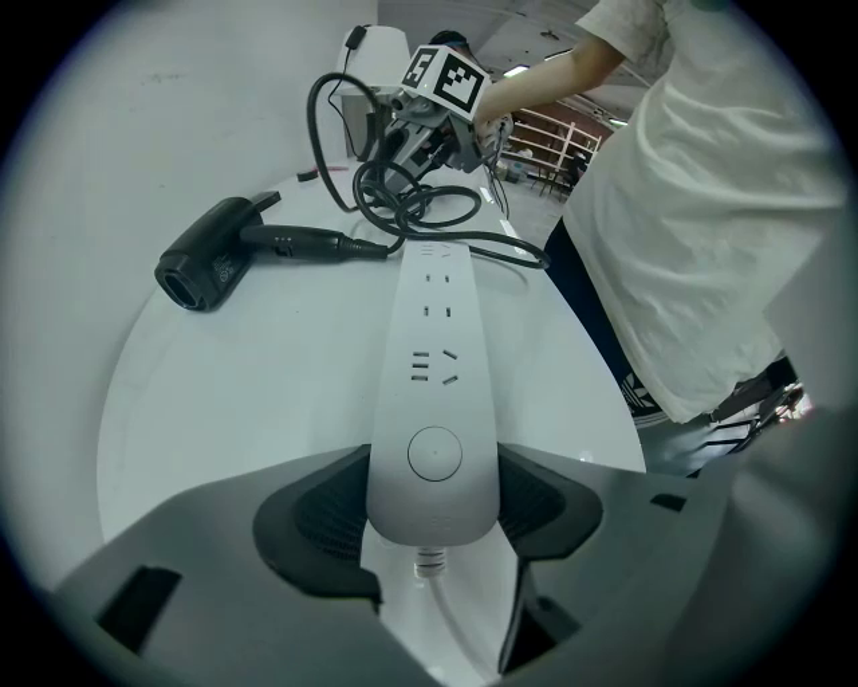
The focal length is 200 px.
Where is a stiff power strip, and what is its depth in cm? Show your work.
Position in the image: (432, 356)
Edges: (377, 404), (493, 415)
Span in the image = sqrt((493 - 377)**2 + (415 - 404)**2) = 117 px
Physical span ~ 6.3 cm
Depth = focal length * physical span / span in the image = 200 * 6.3 / 117 = 10.8 cm
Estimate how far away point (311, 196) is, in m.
0.281
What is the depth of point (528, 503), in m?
0.067
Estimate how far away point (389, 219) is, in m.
0.227
